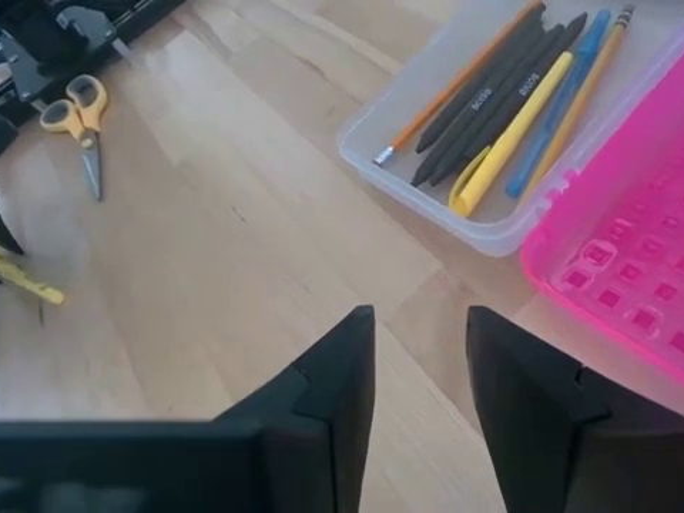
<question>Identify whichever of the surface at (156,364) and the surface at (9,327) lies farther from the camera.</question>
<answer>the surface at (9,327)</answer>
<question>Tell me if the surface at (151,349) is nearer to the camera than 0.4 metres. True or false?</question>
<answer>true</answer>
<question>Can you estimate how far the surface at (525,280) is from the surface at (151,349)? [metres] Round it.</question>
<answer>about 0.23 metres</answer>
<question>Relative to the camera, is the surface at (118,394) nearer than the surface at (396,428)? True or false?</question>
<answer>false</answer>
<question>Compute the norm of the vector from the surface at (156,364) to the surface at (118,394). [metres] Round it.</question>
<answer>about 0.03 metres</answer>
